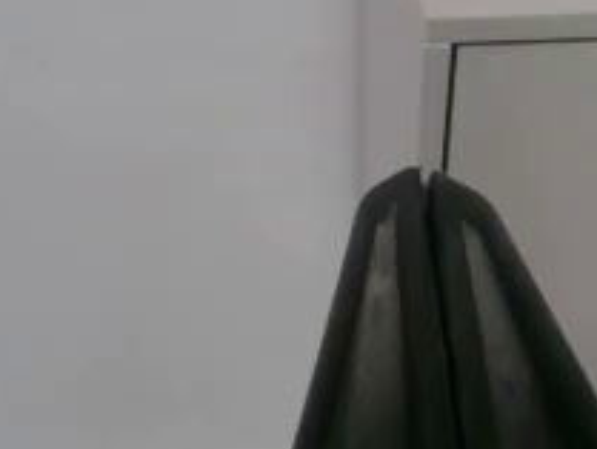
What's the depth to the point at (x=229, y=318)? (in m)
0.838 meters
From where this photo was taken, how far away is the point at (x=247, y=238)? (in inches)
30.4 inches
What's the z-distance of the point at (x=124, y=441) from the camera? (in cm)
96.0 centimeters
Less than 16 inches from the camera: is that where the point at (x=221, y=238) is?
No
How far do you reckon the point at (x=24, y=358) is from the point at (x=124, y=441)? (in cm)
15.4 centimeters
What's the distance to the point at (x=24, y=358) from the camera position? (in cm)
86.7 centimeters
